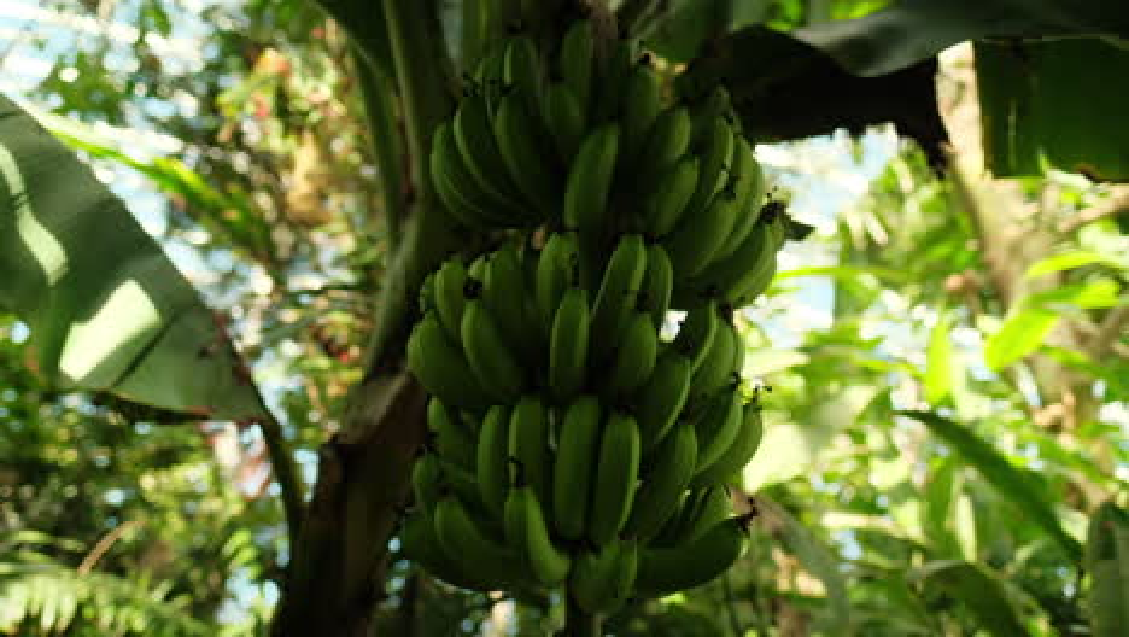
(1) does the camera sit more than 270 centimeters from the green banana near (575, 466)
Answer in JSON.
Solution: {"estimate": false}
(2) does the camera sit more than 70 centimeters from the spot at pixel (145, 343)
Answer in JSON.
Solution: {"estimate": true}
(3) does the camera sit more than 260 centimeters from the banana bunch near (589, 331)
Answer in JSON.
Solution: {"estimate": false}
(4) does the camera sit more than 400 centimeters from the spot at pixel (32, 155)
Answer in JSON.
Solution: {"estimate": false}
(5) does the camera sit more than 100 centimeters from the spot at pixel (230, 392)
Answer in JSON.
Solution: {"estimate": true}
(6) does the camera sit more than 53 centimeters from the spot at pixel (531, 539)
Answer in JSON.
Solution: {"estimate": true}
